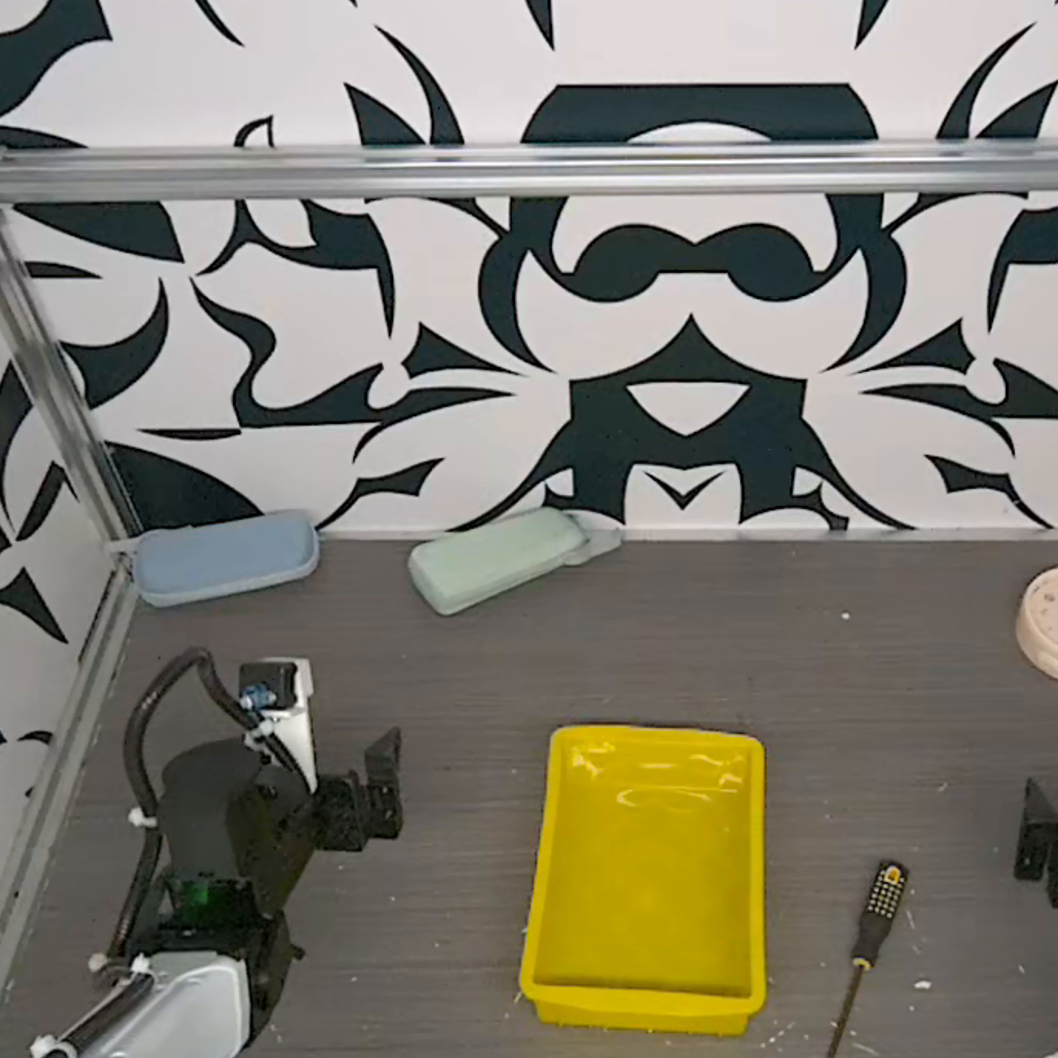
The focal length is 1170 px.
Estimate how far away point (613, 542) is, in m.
1.217
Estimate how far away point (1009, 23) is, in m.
0.886
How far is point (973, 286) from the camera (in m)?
1.061
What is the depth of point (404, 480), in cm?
122.6
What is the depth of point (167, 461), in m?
1.195
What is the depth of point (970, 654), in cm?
114.0
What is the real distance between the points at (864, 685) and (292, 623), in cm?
57.6
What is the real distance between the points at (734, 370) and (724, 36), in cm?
30.6
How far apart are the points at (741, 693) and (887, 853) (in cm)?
21.3
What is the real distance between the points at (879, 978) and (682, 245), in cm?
64.4
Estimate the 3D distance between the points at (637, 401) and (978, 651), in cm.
41.6
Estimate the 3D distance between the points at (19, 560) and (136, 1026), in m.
0.688
